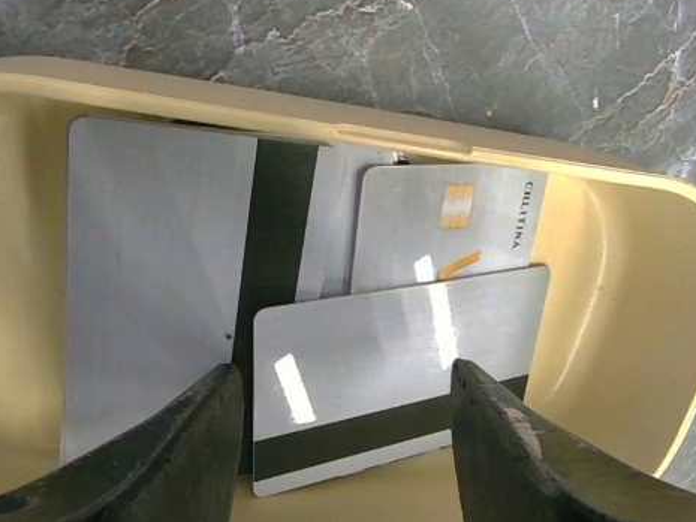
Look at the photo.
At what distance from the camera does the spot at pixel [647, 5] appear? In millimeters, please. about 163 mm
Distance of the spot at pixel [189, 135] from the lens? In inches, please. about 5.0 in
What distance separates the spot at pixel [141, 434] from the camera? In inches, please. about 3.9 in
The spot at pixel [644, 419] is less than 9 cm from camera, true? no
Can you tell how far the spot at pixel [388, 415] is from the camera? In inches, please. about 6.7 in
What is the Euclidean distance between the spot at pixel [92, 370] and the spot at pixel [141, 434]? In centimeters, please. about 4.8 cm
